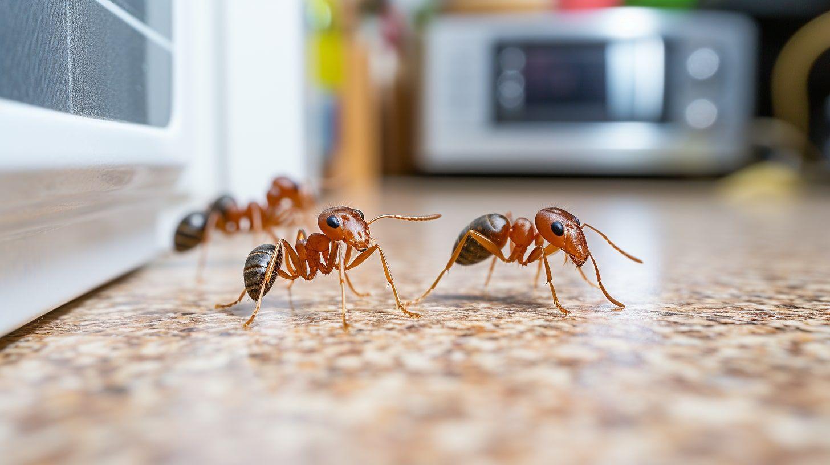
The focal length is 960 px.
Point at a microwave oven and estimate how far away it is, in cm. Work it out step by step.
Position in the image: (589, 93)
Edge pixels: (424, 98), (753, 88)
Apparent size = √((753 − 424)² + (98 − 88)²) = 329 px
Physical size ≈ 47.0 cm
Distance from the camera = focal length × physical size / apparent size = 960 × 47.0 / 329 = 137.1 cm
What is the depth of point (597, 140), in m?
1.353
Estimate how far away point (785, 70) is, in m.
1.430
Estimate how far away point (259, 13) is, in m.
0.793
